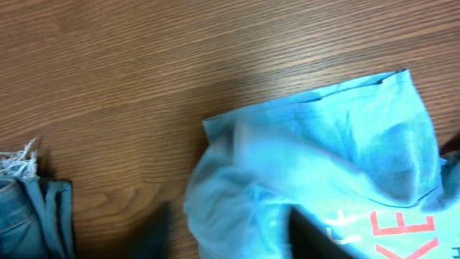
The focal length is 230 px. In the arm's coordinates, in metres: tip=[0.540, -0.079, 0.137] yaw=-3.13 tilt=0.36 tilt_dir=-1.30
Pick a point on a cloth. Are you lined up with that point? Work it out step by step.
Cloth: pixel (326, 151)
Where the gripper would land: (243, 149)
Gap right in the image: about 0.077 m
Gap up in the image: about 0.002 m
Image right, in the arm's axes = (cos(yaw), sin(yaw)) = (cos(-3.13), sin(-3.13)) = (-1.000, -0.012)
Image up, in the arm's axes = (-sin(yaw), cos(yaw)) = (0.012, -1.000)
Move = gap right * image right + gap up * image up = 0.077 * (-1.000, -0.012) + 0.002 * (0.012, -1.000) = (-0.077, -0.003) m
Target = tip + move = (0.540, -0.079) + (-0.077, -0.003) = (0.463, -0.082) m
Length of the move = sqrt((-0.077)^2 + (-0.003)^2) = 0.077 m
Lined up (within 0.02 m)? 0.077 >= 0.02, so no
